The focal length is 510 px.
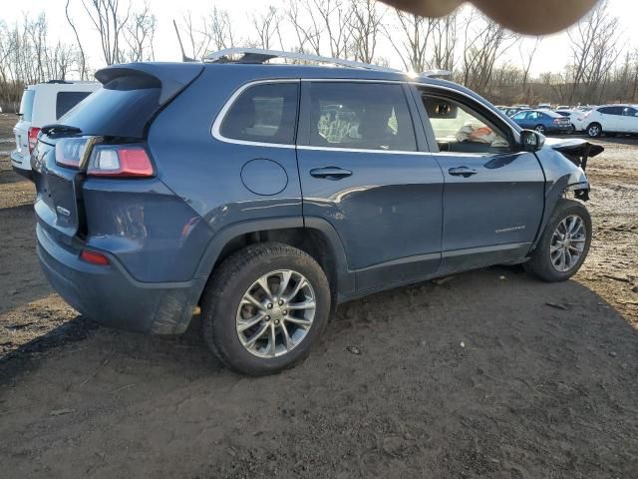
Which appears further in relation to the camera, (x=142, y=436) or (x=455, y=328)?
(x=455, y=328)

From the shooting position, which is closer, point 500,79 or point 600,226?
point 600,226

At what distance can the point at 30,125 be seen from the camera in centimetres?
795

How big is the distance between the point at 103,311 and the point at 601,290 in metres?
4.01

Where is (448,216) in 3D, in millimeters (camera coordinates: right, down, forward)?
(932, -169, 3705)

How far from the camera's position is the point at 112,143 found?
2.62m

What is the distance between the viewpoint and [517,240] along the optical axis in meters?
4.27

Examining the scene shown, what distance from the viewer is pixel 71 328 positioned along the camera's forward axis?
3.65m

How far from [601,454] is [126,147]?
8.91ft

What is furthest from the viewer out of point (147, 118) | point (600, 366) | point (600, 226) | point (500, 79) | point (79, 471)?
point (500, 79)

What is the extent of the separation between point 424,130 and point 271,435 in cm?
228

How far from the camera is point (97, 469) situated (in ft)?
7.47

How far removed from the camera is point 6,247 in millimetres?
5664

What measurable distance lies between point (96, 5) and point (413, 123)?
142ft

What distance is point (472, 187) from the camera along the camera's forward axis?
3.79m

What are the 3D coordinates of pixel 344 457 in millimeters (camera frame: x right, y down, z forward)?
(117, 1003, 2363)

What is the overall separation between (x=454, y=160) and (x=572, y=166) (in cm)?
157

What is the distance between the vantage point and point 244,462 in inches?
91.9

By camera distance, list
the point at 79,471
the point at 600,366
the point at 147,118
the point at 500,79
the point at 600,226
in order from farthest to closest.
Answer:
the point at 500,79 → the point at 600,226 → the point at 600,366 → the point at 147,118 → the point at 79,471

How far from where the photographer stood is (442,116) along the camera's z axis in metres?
3.97

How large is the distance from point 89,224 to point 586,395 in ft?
9.37

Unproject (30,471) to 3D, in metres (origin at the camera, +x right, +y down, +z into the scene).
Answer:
(-1.27, 1.02, 2.26)

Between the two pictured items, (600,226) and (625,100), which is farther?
(625,100)
